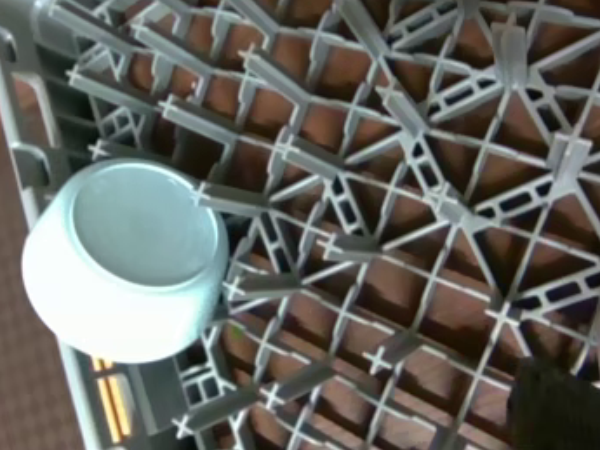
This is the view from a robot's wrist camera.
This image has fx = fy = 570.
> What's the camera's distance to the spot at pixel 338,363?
34.1 centimetres
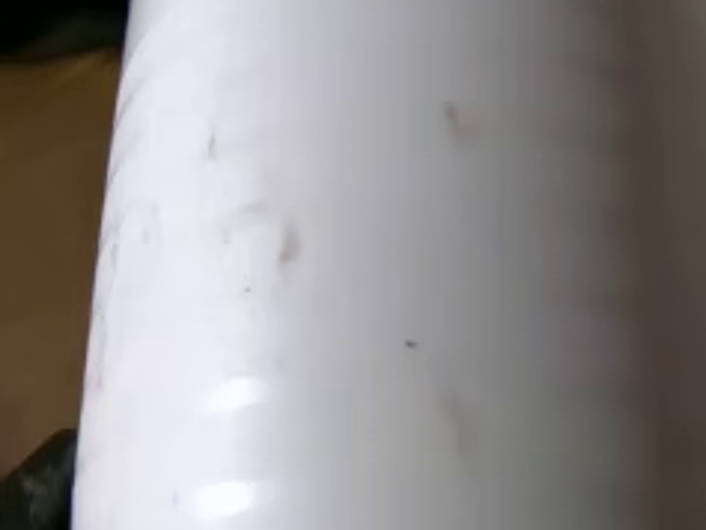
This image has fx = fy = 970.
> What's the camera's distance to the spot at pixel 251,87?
8.2 centimetres
